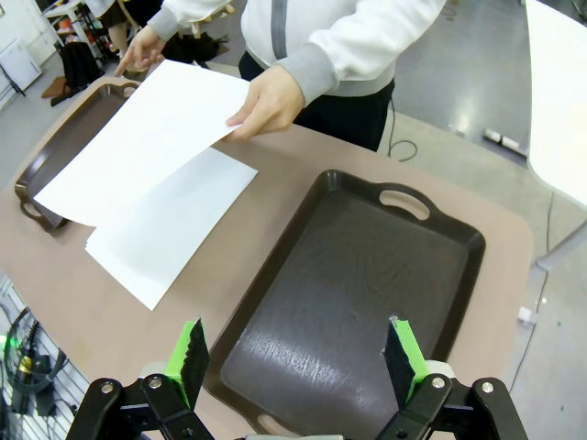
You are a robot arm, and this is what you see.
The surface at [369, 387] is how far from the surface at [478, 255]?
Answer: Around 9.9 inches
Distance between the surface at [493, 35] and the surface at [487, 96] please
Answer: Around 40.4 inches
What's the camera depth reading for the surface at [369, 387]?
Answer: Around 15.8 inches
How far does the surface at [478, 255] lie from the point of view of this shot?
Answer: Around 17.5 inches
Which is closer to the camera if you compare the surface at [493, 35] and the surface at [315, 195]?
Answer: The surface at [315, 195]
